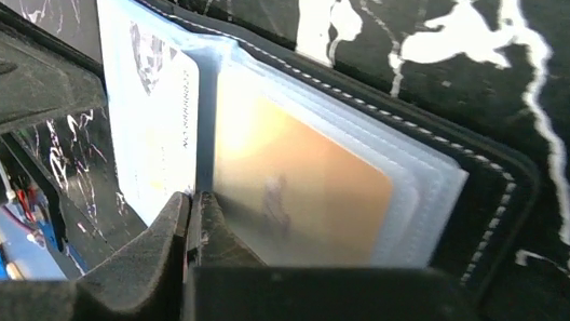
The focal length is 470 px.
To grasp the tan-orange credit card at (301,195), the jaws have to slide right.
The range from the camera to the tan-orange credit card at (301,195) is 117 millimeters.
